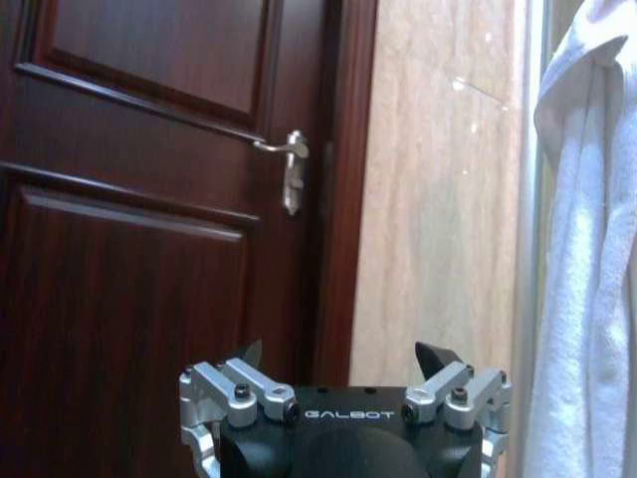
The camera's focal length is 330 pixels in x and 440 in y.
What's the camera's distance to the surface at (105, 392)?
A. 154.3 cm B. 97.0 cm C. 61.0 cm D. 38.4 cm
C.
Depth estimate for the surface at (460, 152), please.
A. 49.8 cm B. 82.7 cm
B.
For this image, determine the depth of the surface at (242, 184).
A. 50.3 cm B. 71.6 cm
B.
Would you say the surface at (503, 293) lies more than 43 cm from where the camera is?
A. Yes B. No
A.
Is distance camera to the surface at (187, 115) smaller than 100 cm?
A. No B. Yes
B.
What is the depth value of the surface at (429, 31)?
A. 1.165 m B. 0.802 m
B.
